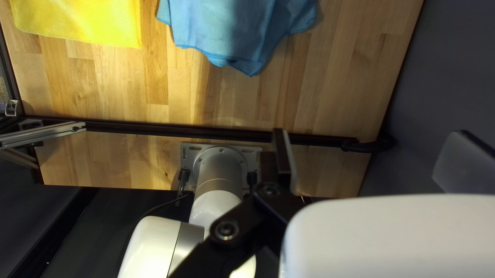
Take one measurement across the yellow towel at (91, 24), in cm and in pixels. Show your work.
Physical size ≈ 21.2 cm
Edge pixels: (15, 24), (140, 24)
Size in pixels = 140 - 15 = 125 px
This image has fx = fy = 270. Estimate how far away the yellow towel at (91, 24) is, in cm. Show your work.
Distance from the camera = focal length × physical size / size in pixels = 270 × 21.2 / 125 = 45.8 cm
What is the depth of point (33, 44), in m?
0.503
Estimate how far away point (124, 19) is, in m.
0.492
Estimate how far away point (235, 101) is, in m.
0.576
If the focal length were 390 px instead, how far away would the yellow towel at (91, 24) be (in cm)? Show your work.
Distance from the camera = focal length × physical size / size in pixels = 390 × 21.2 / 125 = 66.1 cm
